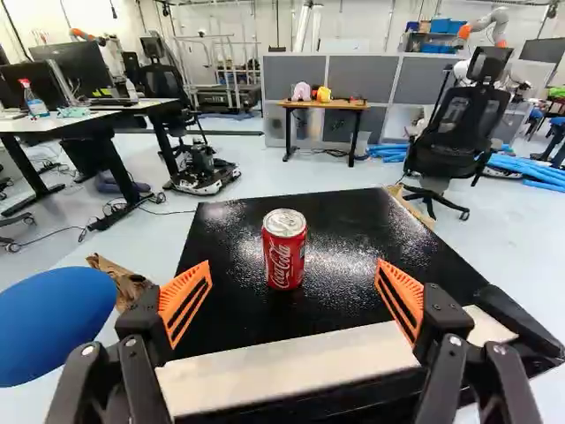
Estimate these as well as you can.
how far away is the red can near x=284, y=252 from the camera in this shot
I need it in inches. It's 10.1in away.
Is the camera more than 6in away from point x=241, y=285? Yes
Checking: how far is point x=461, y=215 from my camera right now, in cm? Depth: 183.7cm.
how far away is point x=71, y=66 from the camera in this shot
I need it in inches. Point x=71, y=66 sits about 54.8in away.
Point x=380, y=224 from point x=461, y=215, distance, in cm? That's roughly 191.7cm.
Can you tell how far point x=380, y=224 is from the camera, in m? The depth is 0.432m.
